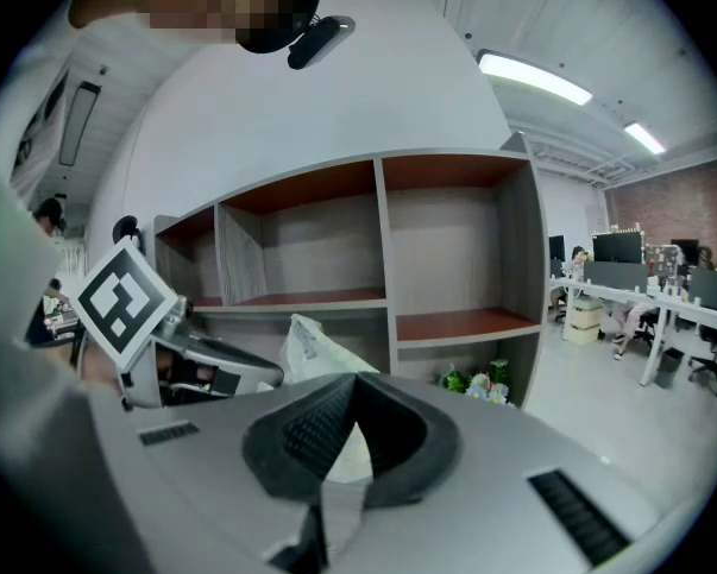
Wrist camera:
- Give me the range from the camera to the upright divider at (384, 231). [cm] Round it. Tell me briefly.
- Approximately 23 centimeters.
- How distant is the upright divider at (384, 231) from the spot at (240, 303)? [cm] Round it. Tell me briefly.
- About 30 centimeters.
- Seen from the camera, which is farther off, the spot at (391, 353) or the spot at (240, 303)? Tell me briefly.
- It would be the spot at (240, 303).
